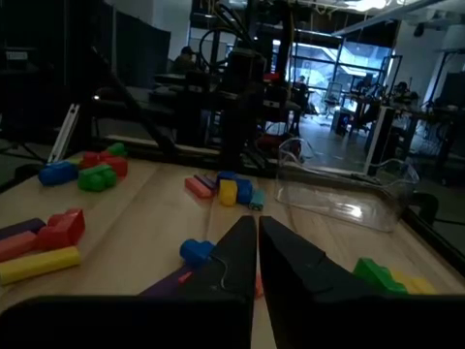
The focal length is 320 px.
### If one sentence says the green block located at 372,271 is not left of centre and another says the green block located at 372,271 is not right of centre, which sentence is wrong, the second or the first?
the second

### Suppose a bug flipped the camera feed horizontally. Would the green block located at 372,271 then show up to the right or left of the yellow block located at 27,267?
left

